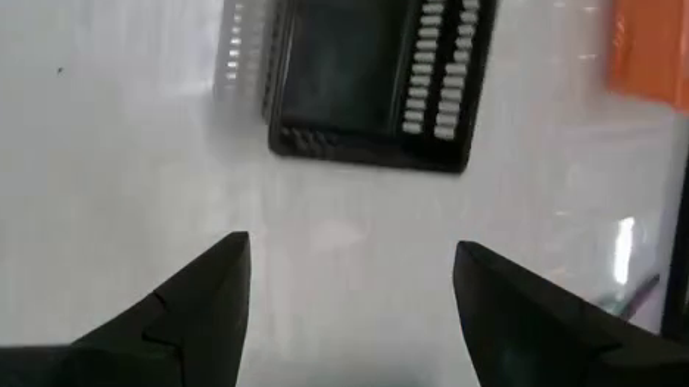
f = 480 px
Query: depth check: pixel (x=541, y=175) vs pixel (x=187, y=342), which is farther
Result: Pixel (x=541, y=175)
Query: What distance separates pixel (x=225, y=336) from the camera?
Result: 82 millimetres
Query: How far off is pixel (x=251, y=59) from whoever took this picture?
Result: 244 millimetres
Query: Depth check: which is nearer the camera, pixel (x=206, y=109) or pixel (x=71, y=87)?
Result: Pixel (x=71, y=87)
Query: What depth would a depth sensor at the camera report for pixel (x=361, y=239)?
Result: 304 millimetres
